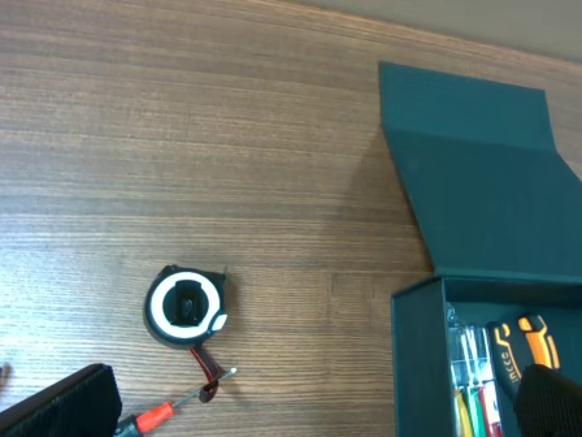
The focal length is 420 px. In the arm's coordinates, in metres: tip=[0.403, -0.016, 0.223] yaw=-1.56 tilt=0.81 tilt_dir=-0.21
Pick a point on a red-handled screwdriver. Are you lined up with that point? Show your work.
Red-handled screwdriver: pixel (135, 424)
Spot straight below the gripper: (249, 379)
Error right in the image ≈ -0.074 m
Error up in the image ≈ -0.029 m
Image right, in the arm's axes = (cos(yaw), sin(yaw)) = (cos(-1.56), sin(-1.56)) = (0.011, -1.000)
Image up, in the arm's axes = (-sin(yaw), cos(yaw)) = (1.000, 0.011)
Move = error right × image right + error up × image up = -0.074 × (0.011, -1.000) + (-0.029) × (1.000, 0.011) = (-0.030, 0.074) m
New position = tip + move = (0.403, -0.016) + (-0.030, 0.074) = (0.373, 0.058) m
Distance to move = √((-0.030)² + 0.074²) = 0.080 m
Lined up (within 0.02 m)? 0.080 ≥ 0.02, so no
